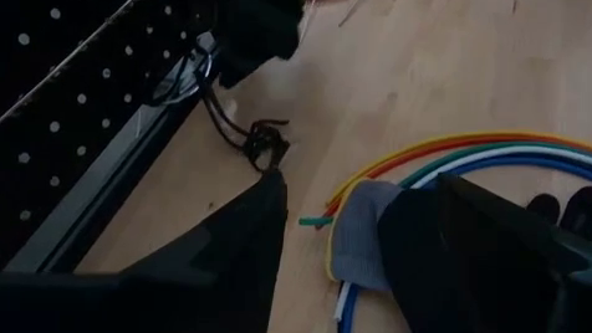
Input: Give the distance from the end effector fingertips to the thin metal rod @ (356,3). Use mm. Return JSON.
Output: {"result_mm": 423}
